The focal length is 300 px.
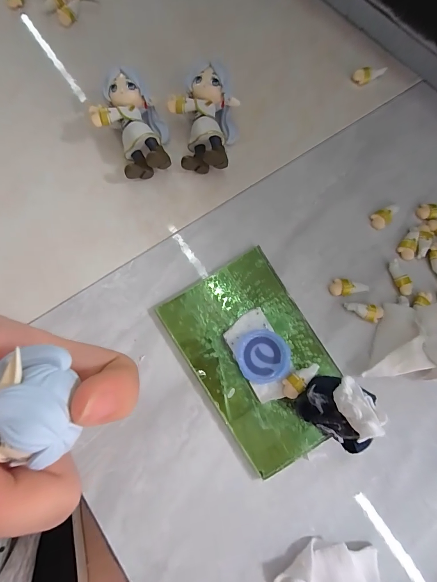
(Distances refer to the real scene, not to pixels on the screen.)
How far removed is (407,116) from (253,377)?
0.21 metres

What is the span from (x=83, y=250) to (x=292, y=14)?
0.23 m

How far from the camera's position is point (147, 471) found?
0.15 metres

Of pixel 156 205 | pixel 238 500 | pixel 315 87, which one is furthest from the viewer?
pixel 315 87

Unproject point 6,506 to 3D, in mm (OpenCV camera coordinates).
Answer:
(-59, 60, 85)

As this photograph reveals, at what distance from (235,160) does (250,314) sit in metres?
0.10

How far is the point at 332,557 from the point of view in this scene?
145 millimetres

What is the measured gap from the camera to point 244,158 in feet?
0.63

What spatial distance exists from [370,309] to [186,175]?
0.14 m

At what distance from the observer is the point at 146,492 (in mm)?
149

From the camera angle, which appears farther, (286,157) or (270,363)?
(286,157)

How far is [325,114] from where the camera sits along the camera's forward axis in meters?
0.20

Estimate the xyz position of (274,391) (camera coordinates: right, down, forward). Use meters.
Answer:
(0.028, 0.051, 0.157)

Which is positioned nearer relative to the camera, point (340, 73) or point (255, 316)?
point (255, 316)

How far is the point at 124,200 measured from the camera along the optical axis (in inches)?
7.07

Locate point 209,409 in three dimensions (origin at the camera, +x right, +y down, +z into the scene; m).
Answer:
(-0.005, 0.062, 0.159)

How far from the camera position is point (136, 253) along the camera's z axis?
17.4 centimetres

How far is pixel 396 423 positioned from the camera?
162 millimetres

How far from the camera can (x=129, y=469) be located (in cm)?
15.1

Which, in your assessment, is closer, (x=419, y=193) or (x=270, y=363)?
(x=270, y=363)

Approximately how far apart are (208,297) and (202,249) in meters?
0.03

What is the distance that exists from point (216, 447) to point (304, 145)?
0.19 m

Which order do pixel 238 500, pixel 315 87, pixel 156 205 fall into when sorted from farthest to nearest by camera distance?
pixel 315 87, pixel 156 205, pixel 238 500
